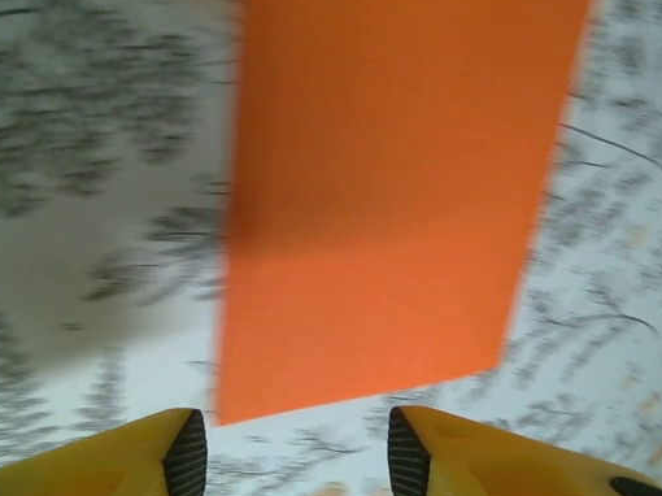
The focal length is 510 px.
### So is the orange sheet at pixel (408, 55) left of the fingers, or right of them?
right

### Report the orange sheet at pixel (408, 55)'s offset above or below the gripper's aim line in the end effector's frame. Roughly is fine.
6 centimeters up

